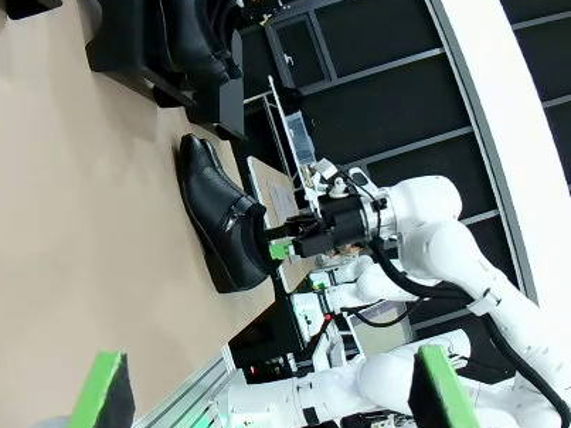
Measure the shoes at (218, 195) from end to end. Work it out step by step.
Real size ~ 25.9 cm
Edges: (197, 138), (254, 286)
Apparent size = sqrt((254 - 197)**2 + (286 - 138)**2) = 159 px
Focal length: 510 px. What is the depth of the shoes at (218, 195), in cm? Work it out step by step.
Distance = focal length * real size / apparent size = 510 * 25.9 / 159 = 83.1 cm
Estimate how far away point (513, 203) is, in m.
4.136
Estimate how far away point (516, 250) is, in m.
4.244
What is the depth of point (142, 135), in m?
0.707
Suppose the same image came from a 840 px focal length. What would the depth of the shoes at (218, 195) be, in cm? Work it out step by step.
Distance = focal length * real size / apparent size = 840 * 25.9 / 159 = 136.8 cm
